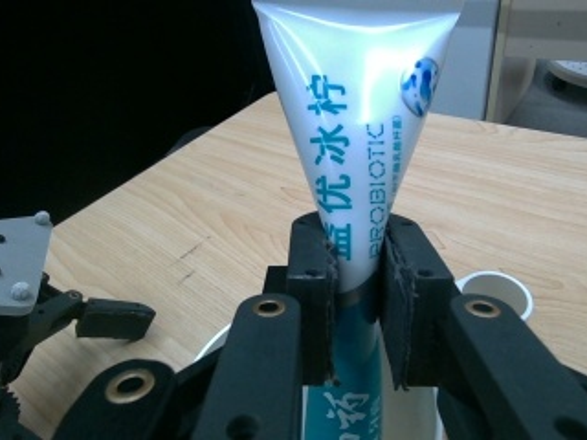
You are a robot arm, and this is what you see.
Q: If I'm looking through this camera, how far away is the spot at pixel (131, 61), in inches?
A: 55.6 inches.
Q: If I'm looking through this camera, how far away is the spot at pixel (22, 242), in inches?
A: 6.3 inches.
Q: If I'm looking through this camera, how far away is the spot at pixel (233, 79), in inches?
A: 70.6 inches.
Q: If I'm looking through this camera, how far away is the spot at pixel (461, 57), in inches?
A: 50.2 inches.
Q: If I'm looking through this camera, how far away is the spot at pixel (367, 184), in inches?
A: 3.2 inches.
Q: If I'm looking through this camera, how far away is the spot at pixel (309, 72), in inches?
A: 2.9 inches.
